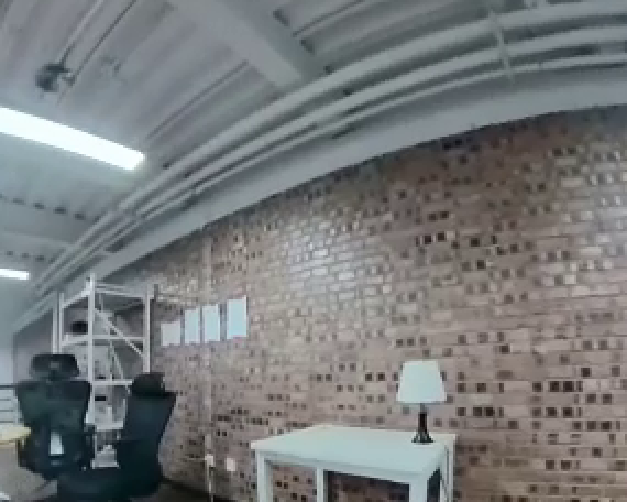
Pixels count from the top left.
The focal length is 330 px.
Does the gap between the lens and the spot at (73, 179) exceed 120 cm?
Yes.
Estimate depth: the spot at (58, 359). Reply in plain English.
The depth is 175 cm.
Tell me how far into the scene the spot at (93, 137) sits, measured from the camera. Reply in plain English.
Estimated at 166 cm.
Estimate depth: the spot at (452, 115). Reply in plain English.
Depth: 184 cm.
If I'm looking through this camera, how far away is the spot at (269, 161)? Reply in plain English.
The camera is 254 cm from the spot at (269, 161).
